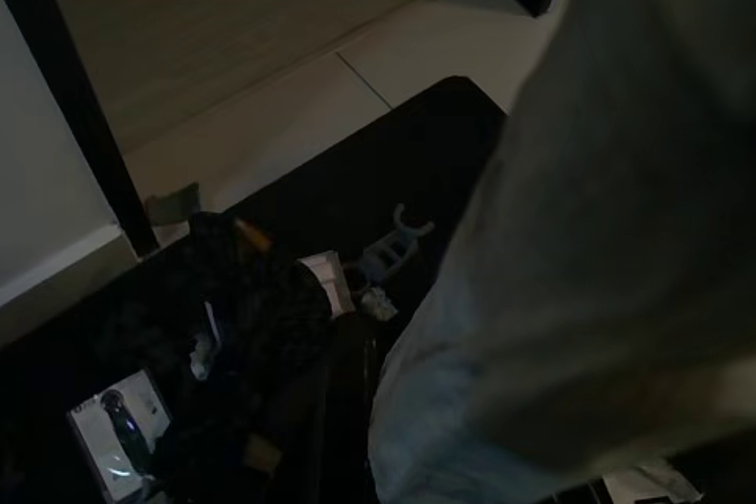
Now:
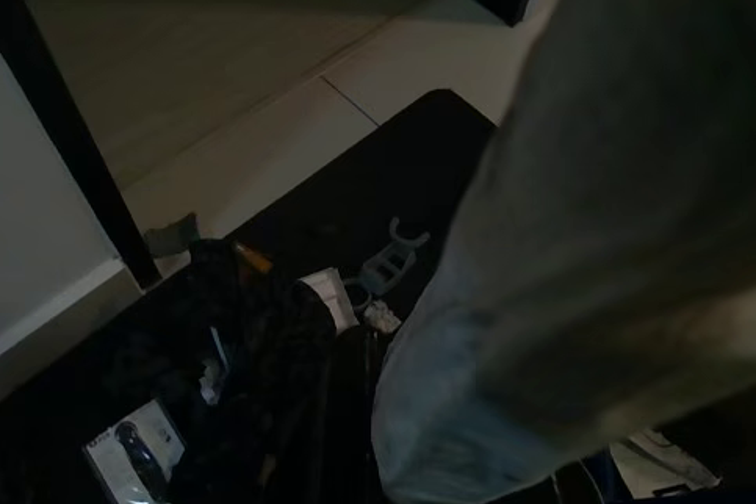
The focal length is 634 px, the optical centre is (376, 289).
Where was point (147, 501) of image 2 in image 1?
[129, 472]
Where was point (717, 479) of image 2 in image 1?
[700, 495]
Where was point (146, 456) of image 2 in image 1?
[130, 426]
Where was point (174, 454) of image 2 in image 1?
[159, 427]
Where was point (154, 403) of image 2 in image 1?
[142, 373]
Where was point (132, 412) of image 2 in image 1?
[119, 381]
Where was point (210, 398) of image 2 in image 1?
[199, 373]
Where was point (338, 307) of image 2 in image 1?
[335, 291]
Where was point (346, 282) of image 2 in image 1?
[345, 266]
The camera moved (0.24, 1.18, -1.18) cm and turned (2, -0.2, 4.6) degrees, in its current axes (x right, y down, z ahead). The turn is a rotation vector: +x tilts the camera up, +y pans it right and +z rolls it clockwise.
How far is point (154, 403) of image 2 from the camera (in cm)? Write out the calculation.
Same point in image 1: (142, 373)
Lens distortion: small
Corrected for the turn = (142, 373) rotated by (-2, 0.2, -4.6) degrees = (152, 414)
Parallax in y = 414 - 403 = 11 px
Pixels from centre = 414 - 289 = 125 px
Depth = (focal length * move down - pixels from centre * move ahead) / parallax = (634 * 1.18 - 125 * (-1.18)) / 11 = (748.12 - (-147.5)) / 11 = 895.62 / 11 = 81.4 cm
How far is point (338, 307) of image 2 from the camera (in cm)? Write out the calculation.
Same point in image 1: (335, 291)
Lens distortion: small
Corrected for the turn = (335, 291) rotated by (-2, 0.2, -4.6) degrees = (338, 316)
Parallax in y = 316 - 307 = 9 px, too small to triangulate
Depth ~ 86.1 cm
